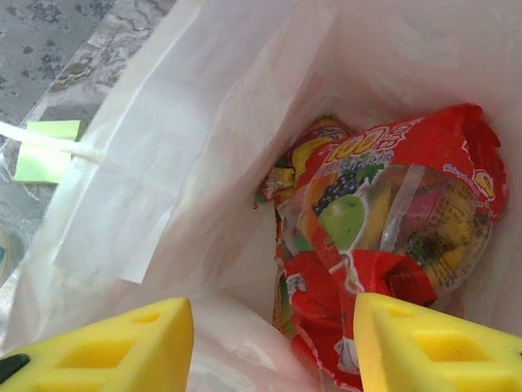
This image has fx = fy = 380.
Prompt: How far away is the orange packet at (292,155) from the hand's fingertips?
Response: roughly 9.3 inches

Prompt: How far must the fingertips go to be at the red snack packet at (395,218)?
Response: roughly 4.2 inches

